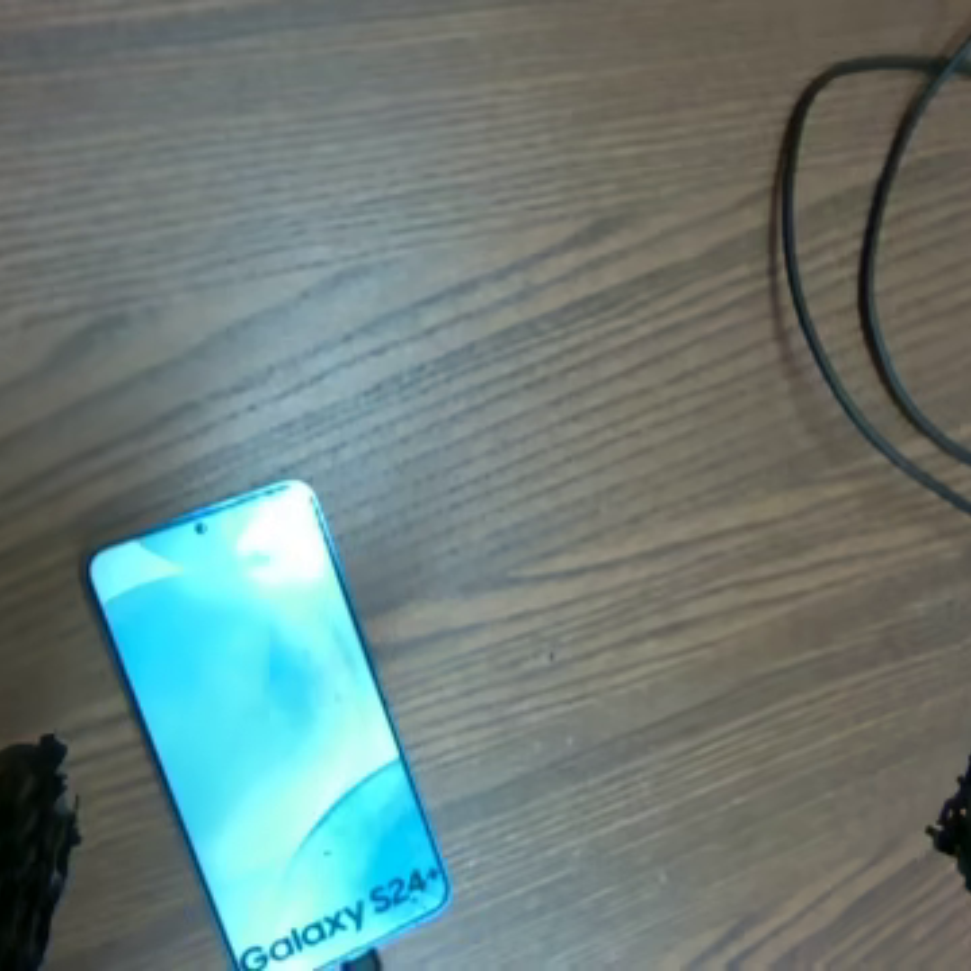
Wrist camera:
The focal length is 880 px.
hand lateral shift for the phone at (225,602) ... 84mm to the left
